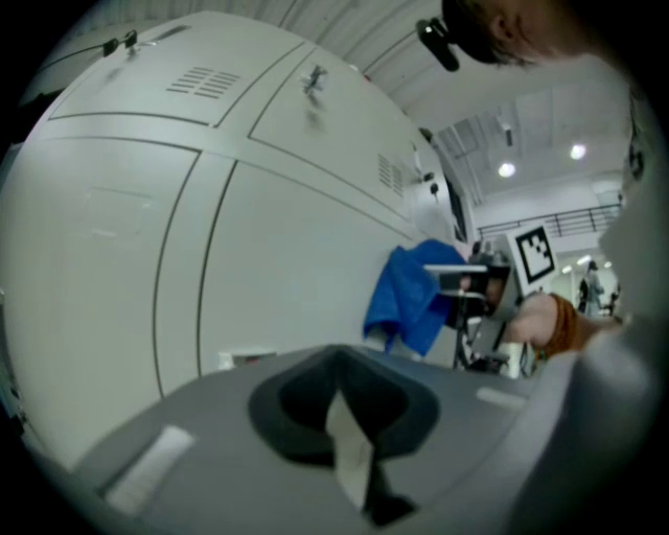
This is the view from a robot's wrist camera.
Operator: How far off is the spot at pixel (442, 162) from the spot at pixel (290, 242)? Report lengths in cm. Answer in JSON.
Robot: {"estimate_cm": 510.5}
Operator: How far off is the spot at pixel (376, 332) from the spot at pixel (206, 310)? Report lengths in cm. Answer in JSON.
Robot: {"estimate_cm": 17.3}
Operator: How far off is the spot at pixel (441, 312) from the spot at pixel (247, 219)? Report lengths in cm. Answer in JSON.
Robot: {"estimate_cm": 24.2}
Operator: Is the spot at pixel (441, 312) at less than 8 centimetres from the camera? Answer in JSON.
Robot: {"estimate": false}
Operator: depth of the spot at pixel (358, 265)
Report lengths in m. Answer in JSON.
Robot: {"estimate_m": 0.171}
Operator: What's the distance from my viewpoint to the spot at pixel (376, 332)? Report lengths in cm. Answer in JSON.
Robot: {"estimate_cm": 18.0}
